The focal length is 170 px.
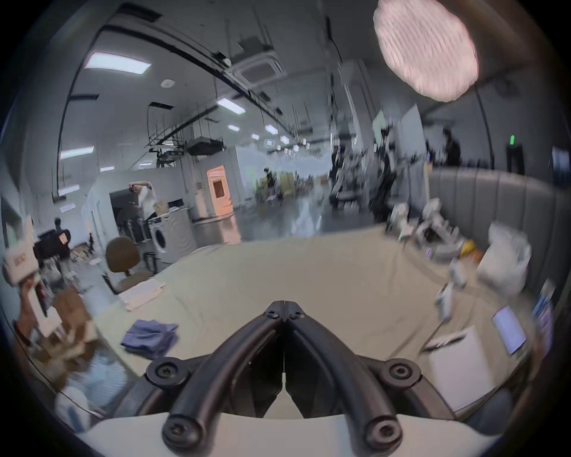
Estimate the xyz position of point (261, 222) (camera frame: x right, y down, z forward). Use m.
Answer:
(-0.649, -0.159, 4.442)

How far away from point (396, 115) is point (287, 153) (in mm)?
5131

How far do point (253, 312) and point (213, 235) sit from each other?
402.9cm

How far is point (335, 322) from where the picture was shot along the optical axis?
1.419 ft

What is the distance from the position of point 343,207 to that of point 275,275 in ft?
11.504

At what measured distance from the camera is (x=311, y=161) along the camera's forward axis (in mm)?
6839

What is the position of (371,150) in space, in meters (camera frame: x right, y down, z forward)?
(2.915, -2.638, 4.880)

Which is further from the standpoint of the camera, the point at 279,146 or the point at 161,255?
the point at 279,146

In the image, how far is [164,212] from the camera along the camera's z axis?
7.650 feet

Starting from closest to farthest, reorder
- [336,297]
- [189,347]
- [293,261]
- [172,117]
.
[189,347]
[336,297]
[293,261]
[172,117]

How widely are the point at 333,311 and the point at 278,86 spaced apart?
25.848 ft

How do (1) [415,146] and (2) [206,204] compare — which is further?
(2) [206,204]

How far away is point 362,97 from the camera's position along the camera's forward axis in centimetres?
435.1

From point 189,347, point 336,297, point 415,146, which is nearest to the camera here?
point 189,347

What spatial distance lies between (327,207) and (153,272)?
4.214 meters

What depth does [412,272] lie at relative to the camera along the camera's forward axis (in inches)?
21.23

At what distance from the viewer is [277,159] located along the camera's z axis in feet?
23.181

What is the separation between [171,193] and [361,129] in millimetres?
8111

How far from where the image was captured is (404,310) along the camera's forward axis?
0.388m

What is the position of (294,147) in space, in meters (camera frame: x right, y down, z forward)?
(0.398, -3.540, 6.850)

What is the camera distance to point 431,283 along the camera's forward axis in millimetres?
443

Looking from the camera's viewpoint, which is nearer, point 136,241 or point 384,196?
point 384,196

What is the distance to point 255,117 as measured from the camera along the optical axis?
6.450 metres
